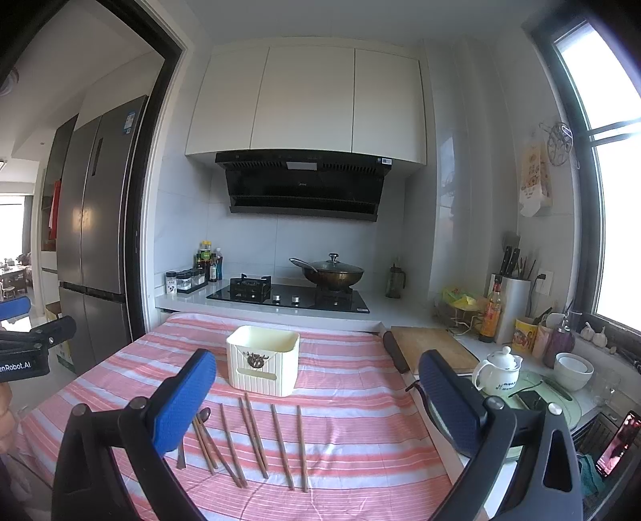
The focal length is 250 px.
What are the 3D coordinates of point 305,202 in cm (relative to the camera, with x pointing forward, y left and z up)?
(136.6, 6.6, 42.4)

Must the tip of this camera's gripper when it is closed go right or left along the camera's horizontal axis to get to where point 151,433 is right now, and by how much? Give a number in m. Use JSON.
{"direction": "left", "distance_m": 0.057}

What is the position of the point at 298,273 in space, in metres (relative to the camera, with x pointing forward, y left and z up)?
(1.536, 0.112, 0.017)

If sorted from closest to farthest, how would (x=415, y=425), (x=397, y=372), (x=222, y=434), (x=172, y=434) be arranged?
1. (x=172, y=434)
2. (x=222, y=434)
3. (x=415, y=425)
4. (x=397, y=372)

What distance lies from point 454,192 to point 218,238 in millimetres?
1401

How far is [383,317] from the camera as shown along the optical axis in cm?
101.1

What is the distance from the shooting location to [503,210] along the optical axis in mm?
788

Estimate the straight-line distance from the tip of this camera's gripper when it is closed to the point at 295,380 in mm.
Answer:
510

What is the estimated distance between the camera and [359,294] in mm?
1368

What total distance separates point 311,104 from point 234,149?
452 mm

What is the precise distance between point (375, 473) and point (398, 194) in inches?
58.40

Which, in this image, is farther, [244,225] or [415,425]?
[244,225]

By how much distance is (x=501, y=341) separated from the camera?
70.5 centimetres

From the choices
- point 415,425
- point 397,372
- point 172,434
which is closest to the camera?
point 172,434

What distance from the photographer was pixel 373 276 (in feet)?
4.992

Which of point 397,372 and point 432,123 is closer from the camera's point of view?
point 397,372

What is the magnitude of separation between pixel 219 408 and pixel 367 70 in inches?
62.81

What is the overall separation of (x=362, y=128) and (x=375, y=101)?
0.620 feet

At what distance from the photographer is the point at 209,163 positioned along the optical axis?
127.8 centimetres

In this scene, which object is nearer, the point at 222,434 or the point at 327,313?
the point at 222,434

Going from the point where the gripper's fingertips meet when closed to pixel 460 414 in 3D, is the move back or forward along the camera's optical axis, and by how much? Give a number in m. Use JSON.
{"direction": "back", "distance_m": 0.059}

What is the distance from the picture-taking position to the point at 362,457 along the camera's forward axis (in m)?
0.352

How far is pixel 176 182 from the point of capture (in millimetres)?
1061

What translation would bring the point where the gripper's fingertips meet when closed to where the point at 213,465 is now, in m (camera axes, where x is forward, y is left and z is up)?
(0.165, 0.174, -0.280)

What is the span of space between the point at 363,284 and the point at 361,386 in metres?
0.987

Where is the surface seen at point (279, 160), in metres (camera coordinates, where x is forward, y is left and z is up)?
(1.109, 0.185, 0.570)

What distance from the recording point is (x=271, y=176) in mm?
1267
